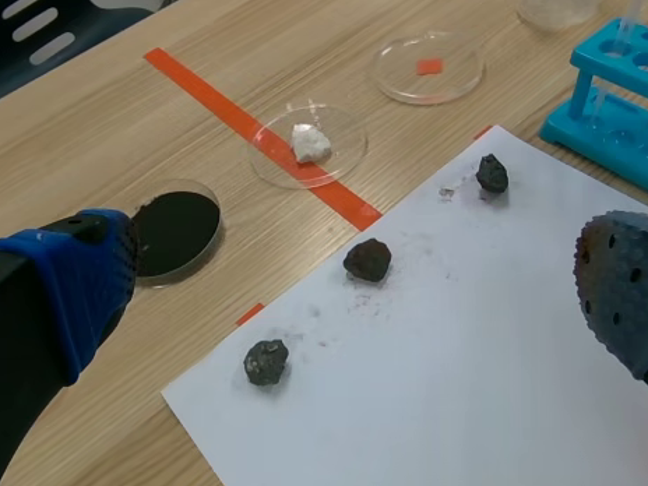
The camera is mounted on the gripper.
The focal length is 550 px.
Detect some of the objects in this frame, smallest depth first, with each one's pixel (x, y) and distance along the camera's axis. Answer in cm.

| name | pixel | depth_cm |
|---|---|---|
| dark rock | [264, 363] | 30.0 |
| dark rock | [369, 260] | 33.4 |
| dark rock | [492, 175] | 35.7 |
| clear petri dish | [180, 229] | 38.9 |
| white rock | [309, 144] | 40.8 |
| clear petri dish | [270, 155] | 42.7 |
| clear petri dish | [428, 67] | 46.0 |

